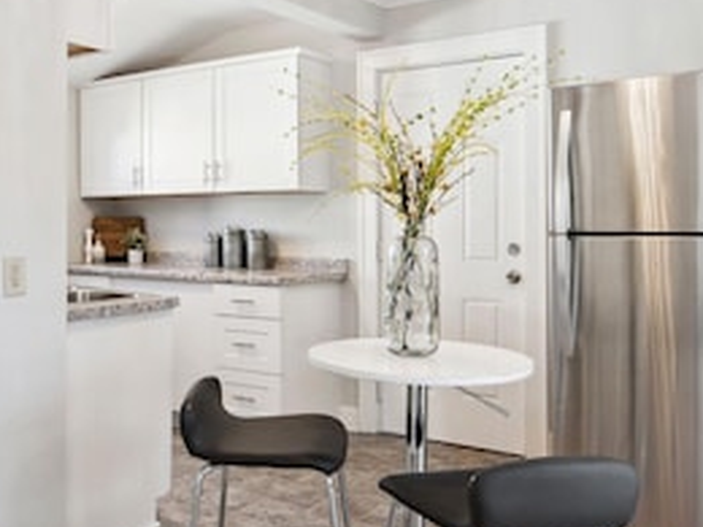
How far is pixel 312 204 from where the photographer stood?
4831mm

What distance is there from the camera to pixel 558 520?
65.1 inches

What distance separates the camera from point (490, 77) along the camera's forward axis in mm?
4127

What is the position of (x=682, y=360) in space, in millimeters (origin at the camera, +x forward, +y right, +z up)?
(2828, 1066, -314)

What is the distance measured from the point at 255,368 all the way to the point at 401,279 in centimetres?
227

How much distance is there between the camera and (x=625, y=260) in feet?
9.56

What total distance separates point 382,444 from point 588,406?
1.56 meters

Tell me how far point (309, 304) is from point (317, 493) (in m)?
1.18

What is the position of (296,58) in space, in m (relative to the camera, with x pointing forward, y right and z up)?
(4.42, -0.32, 1.15)

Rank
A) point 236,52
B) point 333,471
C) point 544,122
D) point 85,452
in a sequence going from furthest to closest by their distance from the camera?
point 236,52 → point 544,122 → point 85,452 → point 333,471

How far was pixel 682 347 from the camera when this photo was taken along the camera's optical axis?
283cm

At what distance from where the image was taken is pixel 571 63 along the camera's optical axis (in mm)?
3953

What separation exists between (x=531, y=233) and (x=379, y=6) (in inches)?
58.0

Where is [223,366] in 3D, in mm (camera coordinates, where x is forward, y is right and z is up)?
(4474, -737, -573)

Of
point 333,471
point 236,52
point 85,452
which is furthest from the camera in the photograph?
point 236,52

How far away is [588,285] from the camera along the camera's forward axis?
2.98 m

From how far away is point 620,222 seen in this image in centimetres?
292

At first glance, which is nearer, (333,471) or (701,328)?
(333,471)

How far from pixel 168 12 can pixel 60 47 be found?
91.9 inches

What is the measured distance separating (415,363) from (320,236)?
274 centimetres

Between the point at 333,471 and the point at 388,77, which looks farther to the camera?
the point at 388,77

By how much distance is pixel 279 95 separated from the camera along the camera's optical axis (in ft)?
14.7

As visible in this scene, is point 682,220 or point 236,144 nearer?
point 682,220
